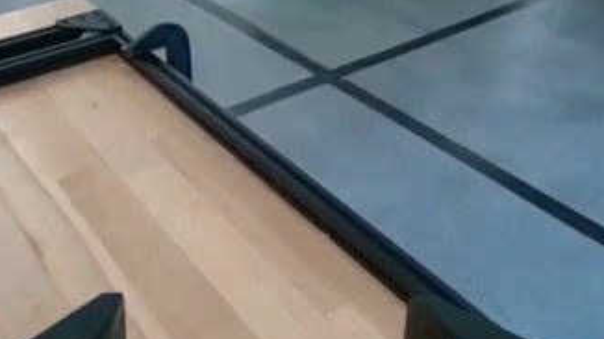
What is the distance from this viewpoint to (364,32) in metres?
2.744

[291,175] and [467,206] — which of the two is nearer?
[291,175]

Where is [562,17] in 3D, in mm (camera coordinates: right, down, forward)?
(1147, -672, 2949)

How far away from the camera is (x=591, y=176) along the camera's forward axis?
78.61 inches

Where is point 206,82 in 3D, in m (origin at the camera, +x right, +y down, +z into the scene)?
(-0.377, -0.337, 2.346)

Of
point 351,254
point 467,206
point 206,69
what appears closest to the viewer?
point 351,254

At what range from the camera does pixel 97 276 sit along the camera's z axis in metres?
0.411

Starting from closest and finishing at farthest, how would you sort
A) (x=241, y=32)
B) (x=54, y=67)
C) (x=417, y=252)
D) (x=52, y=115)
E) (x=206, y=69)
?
(x=52, y=115) < (x=54, y=67) < (x=417, y=252) < (x=206, y=69) < (x=241, y=32)

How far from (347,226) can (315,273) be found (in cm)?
4.4

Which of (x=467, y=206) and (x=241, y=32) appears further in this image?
(x=241, y=32)

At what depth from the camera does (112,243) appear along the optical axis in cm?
43.9

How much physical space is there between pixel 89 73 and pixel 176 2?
2.425 m

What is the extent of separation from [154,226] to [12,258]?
0.109 m

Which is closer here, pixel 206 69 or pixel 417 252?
pixel 417 252

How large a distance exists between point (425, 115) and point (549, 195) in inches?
20.26

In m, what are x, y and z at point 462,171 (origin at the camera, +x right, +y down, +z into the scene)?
(0.490, 0.010, 1.976)

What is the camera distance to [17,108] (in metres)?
0.581

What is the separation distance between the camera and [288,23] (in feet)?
9.197

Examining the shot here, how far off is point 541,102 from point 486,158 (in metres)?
0.459

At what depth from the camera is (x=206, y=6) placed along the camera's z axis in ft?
9.528

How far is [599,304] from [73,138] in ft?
4.724

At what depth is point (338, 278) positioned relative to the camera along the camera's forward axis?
1.401ft

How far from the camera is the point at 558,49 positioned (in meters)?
2.693
